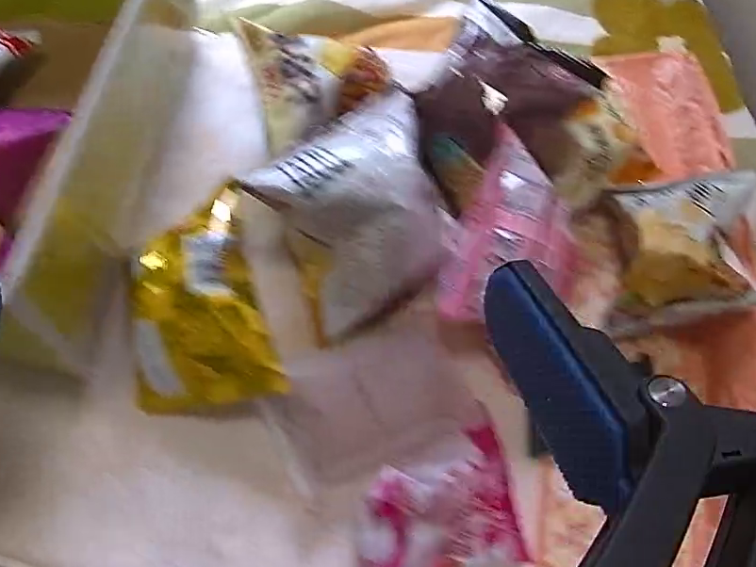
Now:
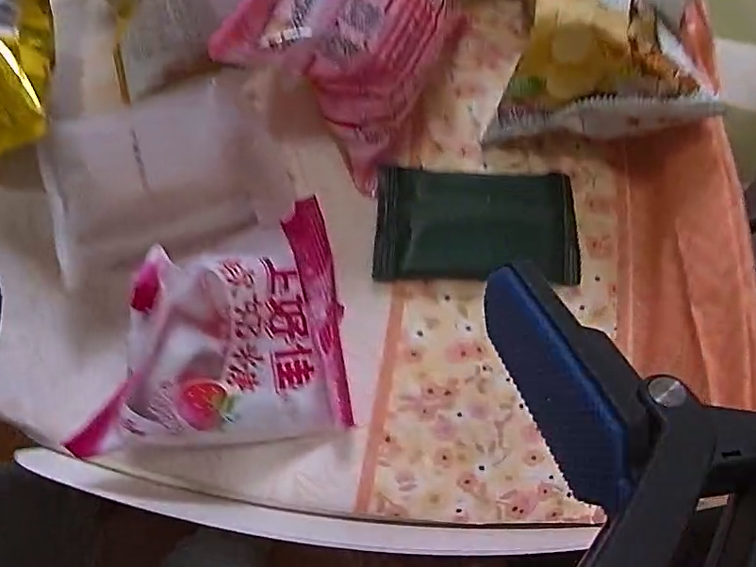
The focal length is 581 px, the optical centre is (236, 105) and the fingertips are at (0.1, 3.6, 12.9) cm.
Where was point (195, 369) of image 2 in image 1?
[434, 552]
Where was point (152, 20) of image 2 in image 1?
[356, 278]
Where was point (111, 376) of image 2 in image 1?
out of view
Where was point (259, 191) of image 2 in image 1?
[453, 410]
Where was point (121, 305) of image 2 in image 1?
[344, 511]
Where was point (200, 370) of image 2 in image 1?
[437, 552]
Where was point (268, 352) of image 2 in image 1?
[475, 527]
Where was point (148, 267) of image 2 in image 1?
[387, 484]
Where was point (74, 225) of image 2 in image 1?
[307, 456]
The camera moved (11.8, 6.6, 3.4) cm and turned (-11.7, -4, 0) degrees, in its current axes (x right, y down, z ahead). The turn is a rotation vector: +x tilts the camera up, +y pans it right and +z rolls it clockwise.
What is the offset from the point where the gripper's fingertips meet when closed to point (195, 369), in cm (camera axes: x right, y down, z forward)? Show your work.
Match in image 1: (434, 552)
Lens distortion: too large to triangulate
Estimated depth ~ 18.8 cm
Right of the camera ~ -1.4 cm
Down from the camera ~ 9.3 cm
From the fingertips = (right, down, depth) - fingertips = (-1.4, 9.3, 18.8) - (0.1, 3.6, 12.9) = (-1.5, 5.7, 5.9) cm
Between the fingers? no
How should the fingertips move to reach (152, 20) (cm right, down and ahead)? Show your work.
Match in image 1: (356, 278)
Lens distortion: small
Corrected for the turn = (356, 278) rotated by (11.7, 4, 0) degrees = (394, 156)
Disparity in x = 394 - 152 = 242 px
Pixels from centre = 394 - 236 = 158 px
Depth = (focal length * move right - pixels from centre * move ahead) / disparity = (581 * 11.8 - 158 * 3.4) / 242 = (6855.8 - 537.2) / 242 = 6318.6 / 242 = 26.1 cm
Right of the camera ~ -3.9 cm
Down from the camera ~ -3.9 cm
From the fingertips = (right, down, depth) - fingertips = (-3.9, -3.9, 26.1) - (0.1, 3.6, 12.9) = (-4.0, -7.5, 13.2) cm
Between the fingers? no
